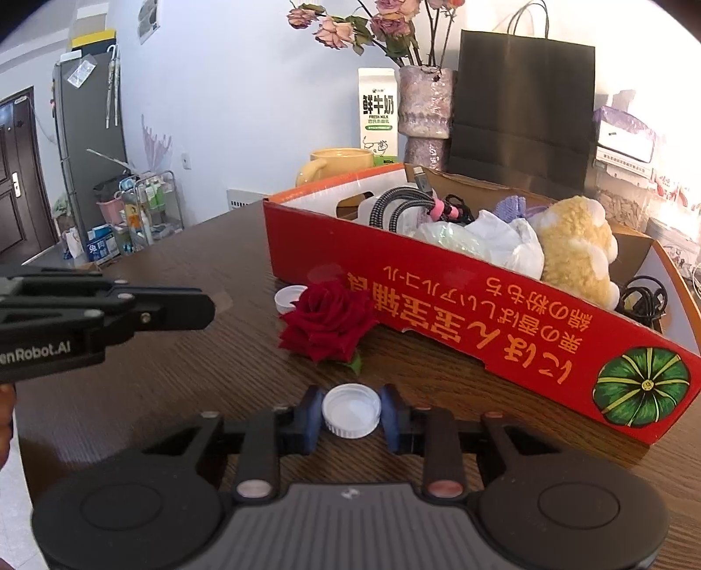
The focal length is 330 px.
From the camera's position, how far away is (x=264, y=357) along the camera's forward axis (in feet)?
0.673

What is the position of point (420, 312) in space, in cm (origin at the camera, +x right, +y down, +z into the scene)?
(4.2, -0.2, 19.9)

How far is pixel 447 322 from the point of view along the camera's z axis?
0.618 ft

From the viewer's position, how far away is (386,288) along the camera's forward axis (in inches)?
8.11

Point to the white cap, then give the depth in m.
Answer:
[352,415], 0.146 m

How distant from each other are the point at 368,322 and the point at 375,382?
0.119ft

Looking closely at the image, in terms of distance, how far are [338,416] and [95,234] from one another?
2700 mm

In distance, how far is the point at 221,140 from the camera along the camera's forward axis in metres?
1.110

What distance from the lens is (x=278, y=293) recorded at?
0.817 feet

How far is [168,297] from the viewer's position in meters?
0.132

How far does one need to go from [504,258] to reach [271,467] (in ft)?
0.594

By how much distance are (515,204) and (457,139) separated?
15.14 inches

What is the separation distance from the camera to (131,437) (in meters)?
0.148

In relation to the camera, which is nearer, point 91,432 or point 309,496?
point 309,496

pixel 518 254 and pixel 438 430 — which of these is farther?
pixel 518 254

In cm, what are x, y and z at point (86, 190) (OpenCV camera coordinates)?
(-200.8, -95.0, 171.5)

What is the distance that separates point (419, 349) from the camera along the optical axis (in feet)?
0.682

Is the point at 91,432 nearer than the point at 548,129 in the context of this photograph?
Yes
